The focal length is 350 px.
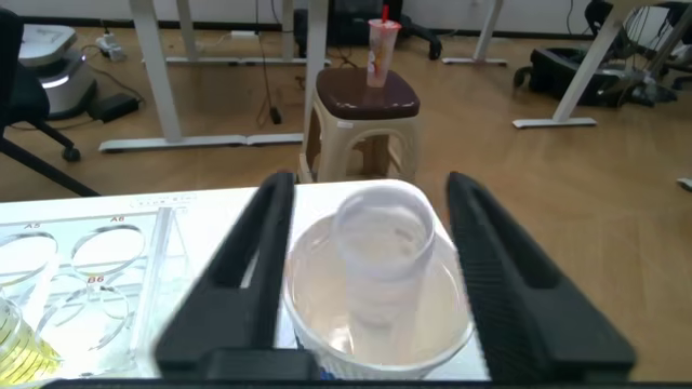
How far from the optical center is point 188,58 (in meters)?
2.18

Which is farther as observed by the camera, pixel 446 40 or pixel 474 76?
pixel 446 40

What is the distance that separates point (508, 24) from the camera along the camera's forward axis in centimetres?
329.2

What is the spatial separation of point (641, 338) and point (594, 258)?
1.018 feet

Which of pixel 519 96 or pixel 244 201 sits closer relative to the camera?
pixel 244 201

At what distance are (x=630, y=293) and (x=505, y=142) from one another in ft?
3.02

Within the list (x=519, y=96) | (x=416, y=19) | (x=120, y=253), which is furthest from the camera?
(x=416, y=19)

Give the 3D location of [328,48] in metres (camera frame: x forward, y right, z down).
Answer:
(2.683, -0.117, -1.152)

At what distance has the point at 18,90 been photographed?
836 mm

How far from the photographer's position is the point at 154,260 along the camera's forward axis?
156 mm

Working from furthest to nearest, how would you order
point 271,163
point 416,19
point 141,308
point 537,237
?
point 416,19
point 271,163
point 537,237
point 141,308

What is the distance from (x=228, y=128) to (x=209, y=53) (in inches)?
38.73

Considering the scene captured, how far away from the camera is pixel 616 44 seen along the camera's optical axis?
89.59 inches

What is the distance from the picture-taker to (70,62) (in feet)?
5.29

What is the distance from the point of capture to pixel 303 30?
2394 millimetres

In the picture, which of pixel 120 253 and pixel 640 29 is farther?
pixel 640 29

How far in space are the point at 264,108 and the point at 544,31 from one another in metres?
3.12

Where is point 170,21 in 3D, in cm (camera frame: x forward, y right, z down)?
(263.8, -131.3, -134.6)

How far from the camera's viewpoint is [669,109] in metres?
2.40

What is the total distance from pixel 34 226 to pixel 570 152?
2154 millimetres

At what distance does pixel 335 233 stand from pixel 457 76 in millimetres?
2582

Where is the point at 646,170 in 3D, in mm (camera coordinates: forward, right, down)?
(1781, 1553, -145)

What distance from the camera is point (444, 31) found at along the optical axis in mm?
3154
